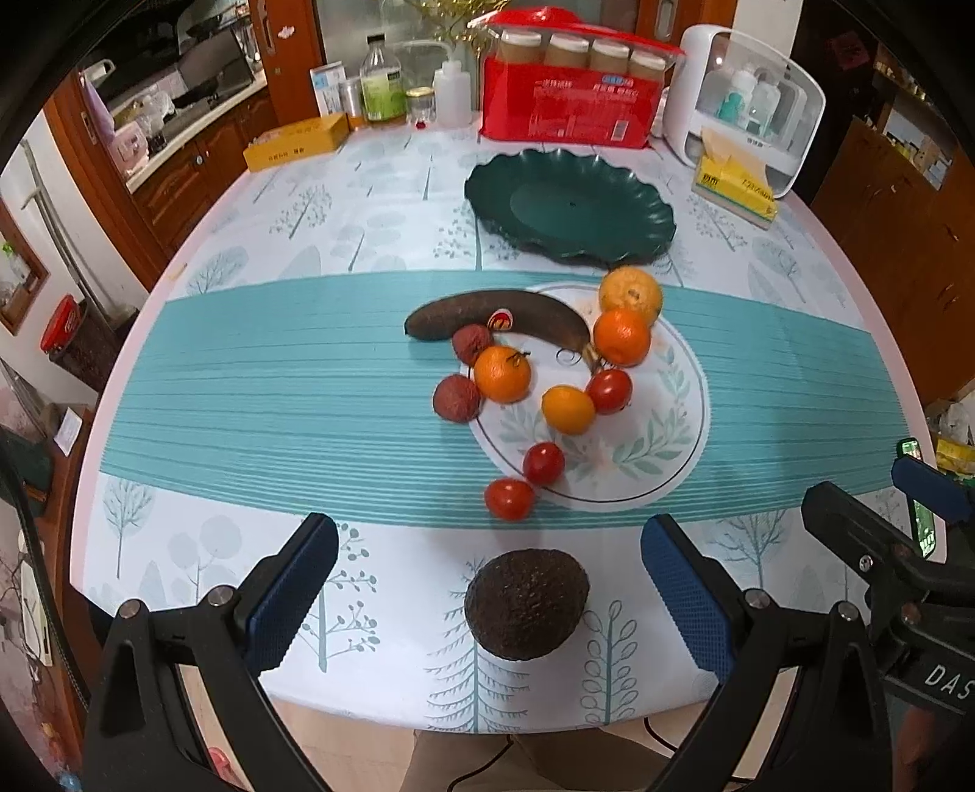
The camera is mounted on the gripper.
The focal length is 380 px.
Prompt: Report the depth value at the green wavy plate near <567, 205>. Use centimeters. Just the number.
Response: 37.5

Prompt: need width of the cherry tomato near <543, 466>
Use centimeters. Just the number.
Response: 2.7

Prompt: Is the wrinkled brown-red fruit near <455, 397>'s width bigger than 8 centimeters?
Response: No.

